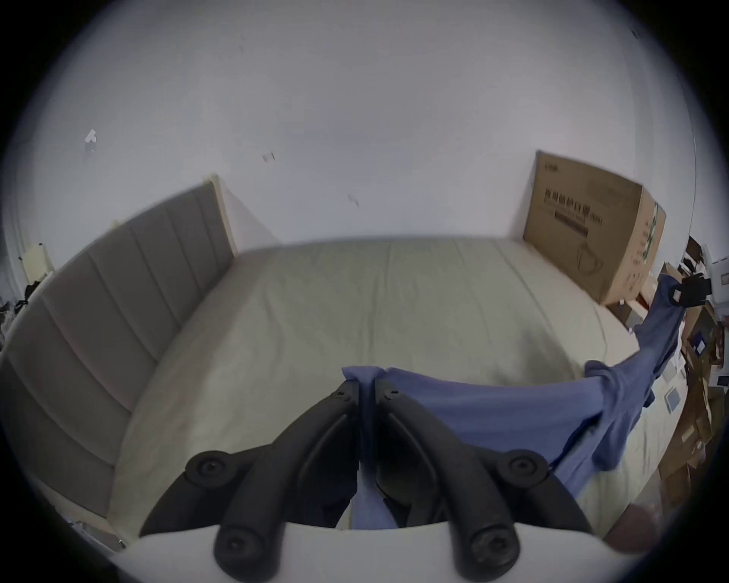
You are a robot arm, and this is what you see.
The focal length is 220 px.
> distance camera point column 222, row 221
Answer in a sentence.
Point column 222, row 221 appears at a camera distance of 30.6 inches.
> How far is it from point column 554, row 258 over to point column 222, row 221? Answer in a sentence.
Measured point to point, point column 554, row 258 and point column 222, row 221 are 59.8 inches apart.
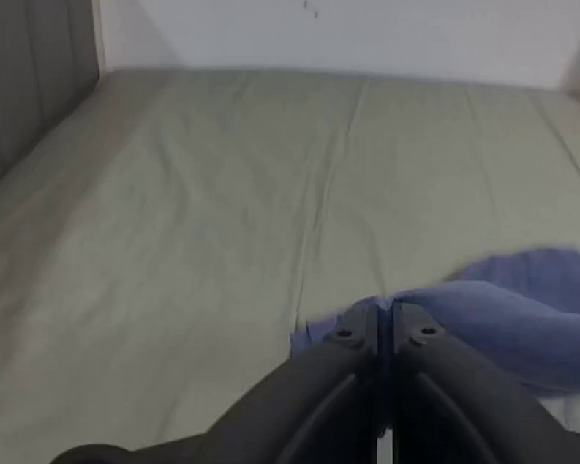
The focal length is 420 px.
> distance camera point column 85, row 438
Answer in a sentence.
Point column 85, row 438 appears at a camera distance of 14.2 inches.
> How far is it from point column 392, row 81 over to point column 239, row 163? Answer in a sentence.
Measured point to point, point column 392, row 81 and point column 239, row 163 are 21.5 inches apart.
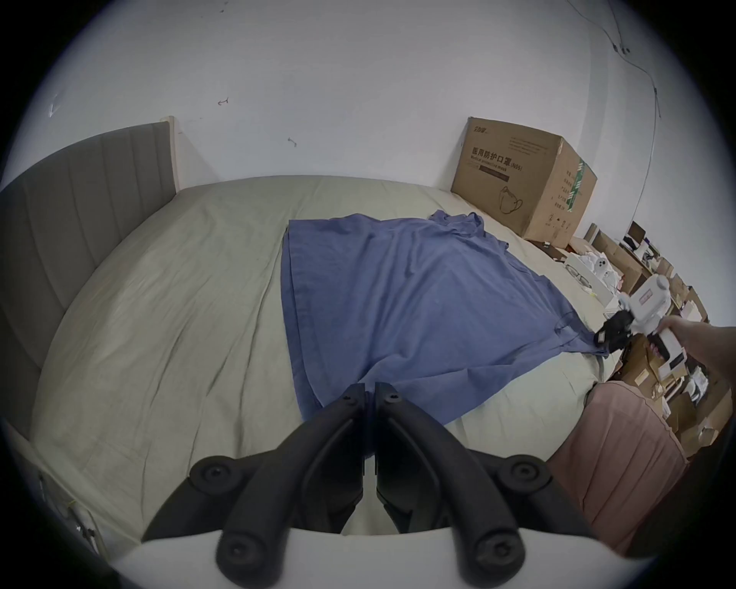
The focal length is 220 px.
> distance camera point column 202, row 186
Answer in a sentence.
Point column 202, row 186 appears at a camera distance of 28.4 inches.
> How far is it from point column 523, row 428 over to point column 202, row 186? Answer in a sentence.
Measured point to point, point column 523, row 428 and point column 202, row 186 are 49.8 inches apart.
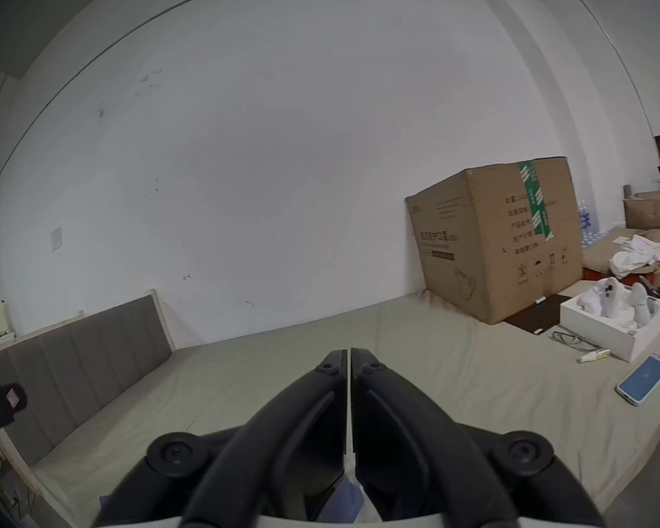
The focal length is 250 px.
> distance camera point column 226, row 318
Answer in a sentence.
Point column 226, row 318 appears at a camera distance of 49.8 inches.
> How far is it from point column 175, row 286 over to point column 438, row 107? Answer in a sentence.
Measured point to point, point column 175, row 286 and point column 438, row 107 are 72.5 inches apart.
